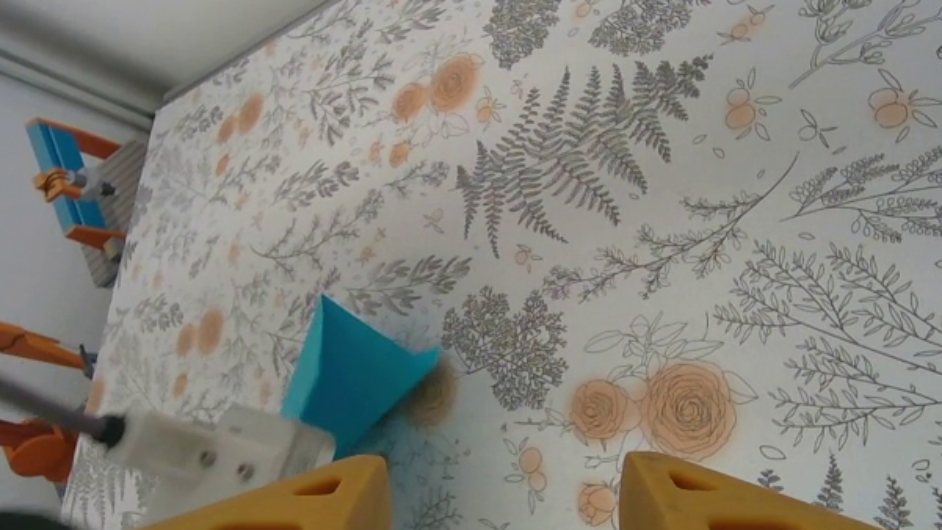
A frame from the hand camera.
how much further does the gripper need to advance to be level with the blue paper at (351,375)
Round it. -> 19 centimetres.
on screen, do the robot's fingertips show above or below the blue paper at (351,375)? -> Below.
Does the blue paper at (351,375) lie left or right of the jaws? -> Left.
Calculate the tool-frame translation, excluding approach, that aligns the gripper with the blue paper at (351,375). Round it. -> 8 centimetres to the left, then 12 centimetres down.
